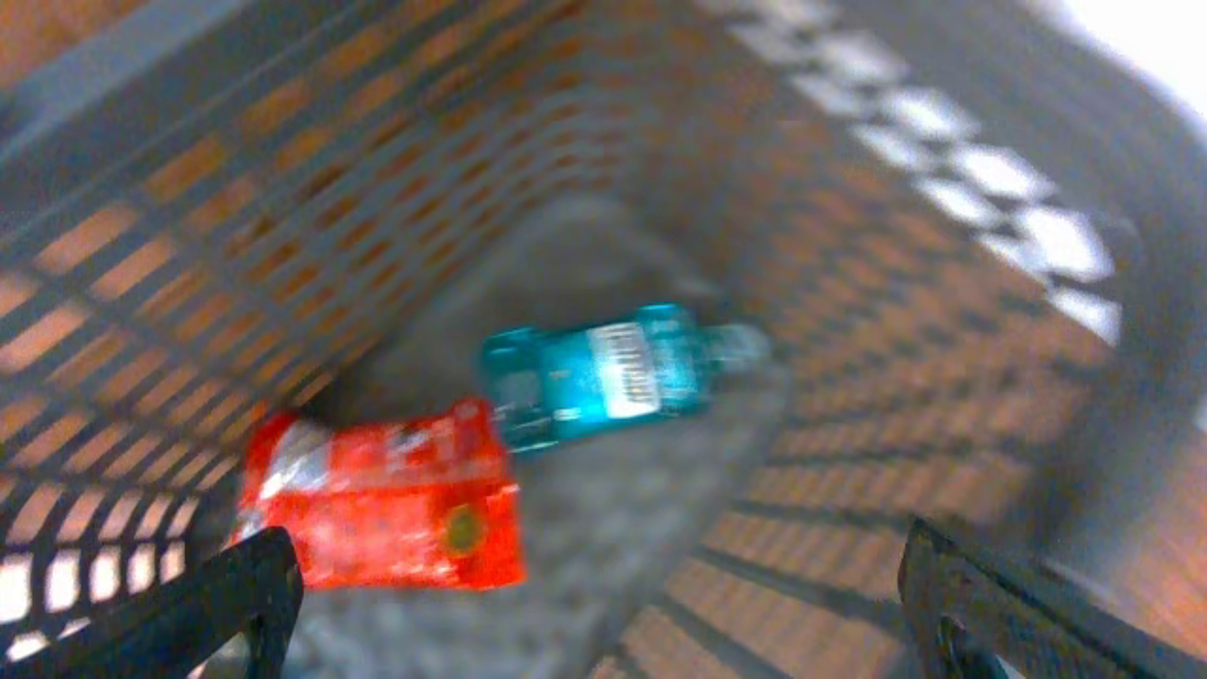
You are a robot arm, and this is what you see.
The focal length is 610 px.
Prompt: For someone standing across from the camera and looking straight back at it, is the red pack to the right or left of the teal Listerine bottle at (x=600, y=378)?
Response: right

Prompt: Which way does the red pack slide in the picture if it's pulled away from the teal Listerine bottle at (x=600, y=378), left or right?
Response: left

